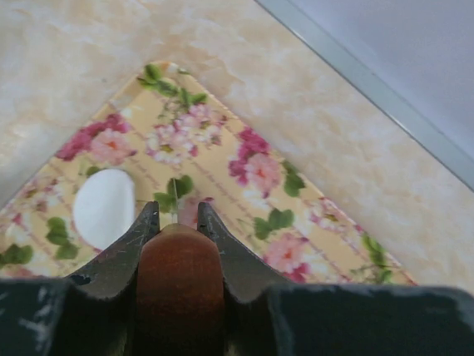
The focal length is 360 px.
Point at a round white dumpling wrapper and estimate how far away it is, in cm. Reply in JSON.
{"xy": [104, 204], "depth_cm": 29.3}
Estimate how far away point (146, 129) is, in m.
0.304
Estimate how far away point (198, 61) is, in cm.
31.8
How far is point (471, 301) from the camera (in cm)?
3.3
